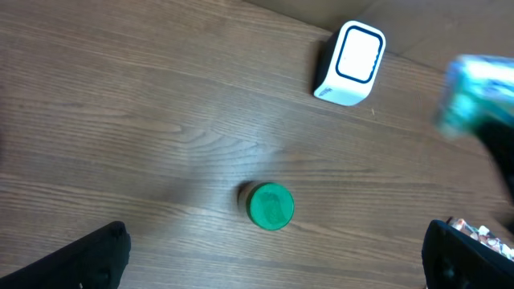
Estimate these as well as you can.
Width-wise, the ribbed green lid comes in at 67 mm.
